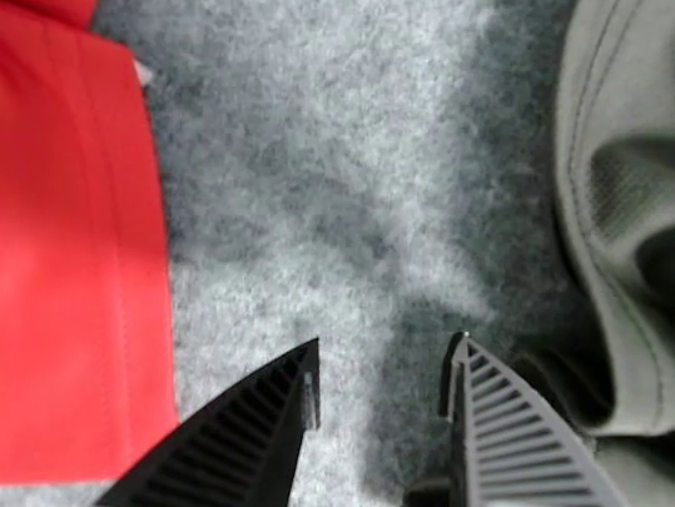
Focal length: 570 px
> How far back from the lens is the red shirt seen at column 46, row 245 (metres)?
~0.132 m.
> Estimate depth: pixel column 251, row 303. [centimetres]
~14.3 cm.
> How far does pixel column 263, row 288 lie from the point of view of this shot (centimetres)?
~14.2 cm.
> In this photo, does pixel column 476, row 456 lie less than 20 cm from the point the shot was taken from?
Yep.
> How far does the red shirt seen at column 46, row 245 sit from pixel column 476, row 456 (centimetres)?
~10.5 cm.
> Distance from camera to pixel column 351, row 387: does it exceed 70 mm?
Yep.
